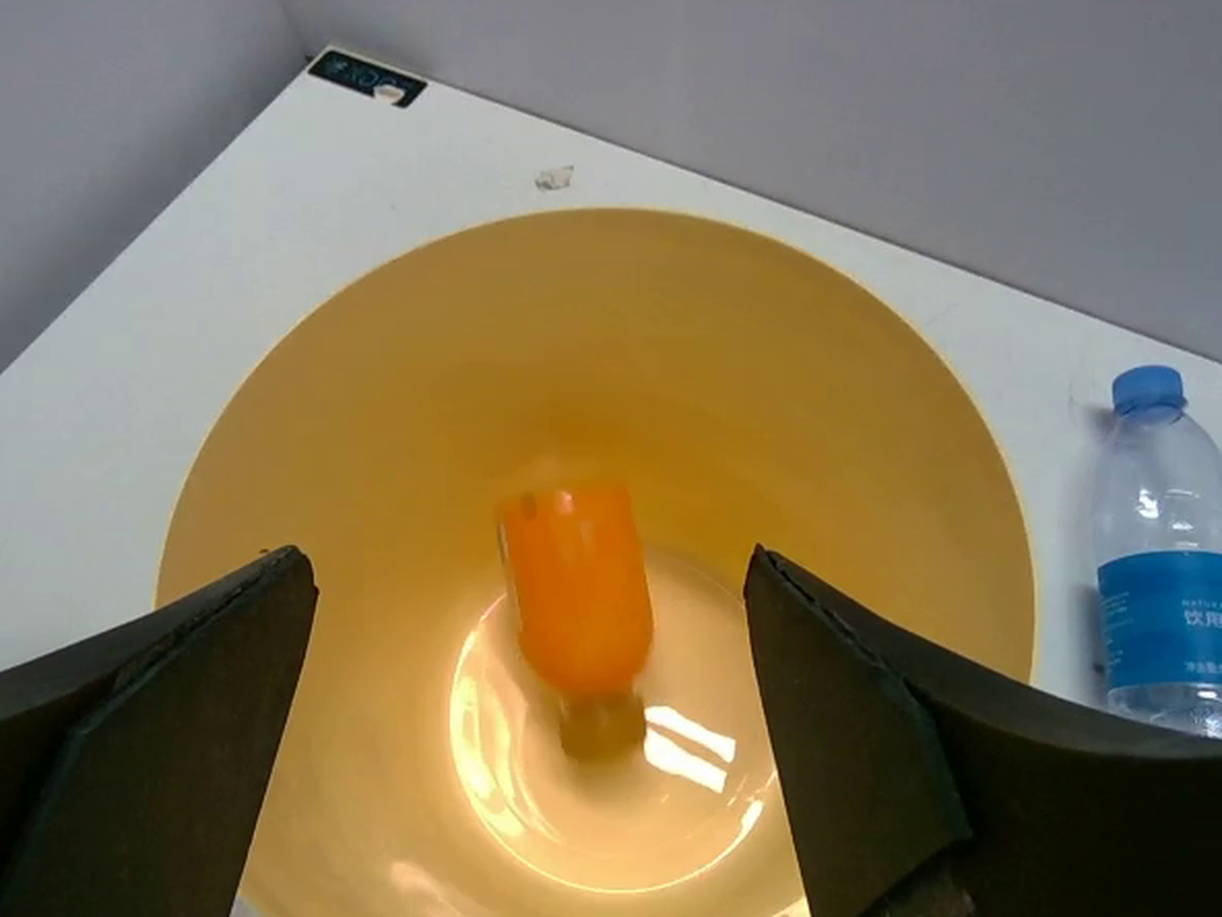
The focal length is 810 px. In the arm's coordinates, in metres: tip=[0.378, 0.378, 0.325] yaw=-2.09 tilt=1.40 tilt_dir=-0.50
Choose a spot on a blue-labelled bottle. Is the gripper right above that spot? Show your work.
Blue-labelled bottle: pixel (1161, 465)
Where the gripper would land: (611, 785)
Gap right in the picture ≈ 0.286 m
Gap up in the picture ≈ 0.150 m
Picture right, in the arm's axes = (cos(yaw), sin(yaw)) = (cos(-2.09), sin(-2.09)) = (-0.496, -0.868)
Picture up, in the arm's axes = (-sin(yaw), cos(yaw)) = (0.868, -0.496)
Move = gap right · picture right + gap up · picture up = 0.286 · (-0.496, -0.868) + 0.150 · (0.868, -0.496) = (-0.012, -0.323) m
New position = tip + move = (0.378, 0.378) + (-0.012, -0.323) = (0.366, 0.055) m
Length of the move = √((-0.012)² + (-0.323)²) = 0.323 m
Lined up (within 0.02 m)? 0.323 ≥ 0.02, so no
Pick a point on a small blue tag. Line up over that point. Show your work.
Small blue tag: pixel (1161, 595)
Where the gripper would land: (611, 785)
Gap right in the picture ≈ 0.258 m
Gap up in the picture ≈ 0.077 m
Picture right, in the arm's axes = (cos(yaw), sin(yaw)) = (cos(-2.09), sin(-2.09)) = (-0.496, -0.868)
Picture up, in the arm's axes = (-sin(yaw), cos(yaw)) = (0.868, -0.496)
Move = gap right · picture right + gap up · picture up = 0.258 · (-0.496, -0.868) + 0.077 · (0.868, -0.496) = (-0.061, -0.262) m
New position = tip + move = (0.378, 0.378) + (-0.061, -0.262) = (0.317, 0.116) m
Length of the move = √((-0.061)² + (-0.262)²) = 0.269 m
Lined up to begin with (within 0.02 m)? 0.269 ≥ 0.02, so no
